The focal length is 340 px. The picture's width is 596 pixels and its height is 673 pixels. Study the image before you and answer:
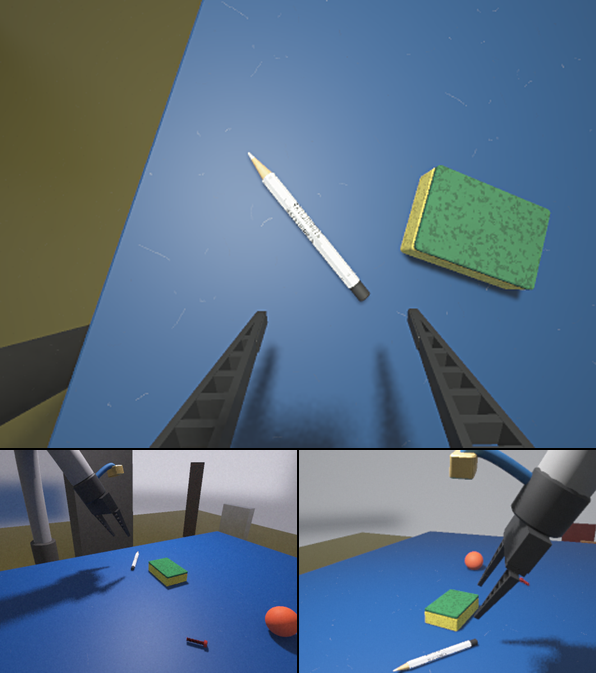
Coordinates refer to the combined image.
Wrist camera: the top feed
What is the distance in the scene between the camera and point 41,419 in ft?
3.341

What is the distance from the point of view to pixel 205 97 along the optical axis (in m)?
0.279

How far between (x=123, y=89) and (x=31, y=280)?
25.52 inches

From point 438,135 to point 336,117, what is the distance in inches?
3.71

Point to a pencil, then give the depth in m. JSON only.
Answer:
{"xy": [311, 230], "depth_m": 0.260}

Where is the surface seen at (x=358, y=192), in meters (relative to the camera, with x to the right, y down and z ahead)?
(0.051, -0.025, 0.280)

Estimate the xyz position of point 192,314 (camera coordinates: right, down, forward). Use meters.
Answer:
(-0.075, 0.066, 0.251)

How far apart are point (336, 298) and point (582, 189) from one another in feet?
0.876

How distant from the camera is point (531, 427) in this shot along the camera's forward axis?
0.858 ft

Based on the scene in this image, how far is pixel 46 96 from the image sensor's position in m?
1.173

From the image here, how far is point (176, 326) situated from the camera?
0.816 feet

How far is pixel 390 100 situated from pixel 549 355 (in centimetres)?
26.8

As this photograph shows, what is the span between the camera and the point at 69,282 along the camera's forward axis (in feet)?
3.570

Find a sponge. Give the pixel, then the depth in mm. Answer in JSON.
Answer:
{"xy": [476, 229], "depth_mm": 252}

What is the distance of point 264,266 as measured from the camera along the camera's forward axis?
26.2cm

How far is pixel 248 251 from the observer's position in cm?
26.3
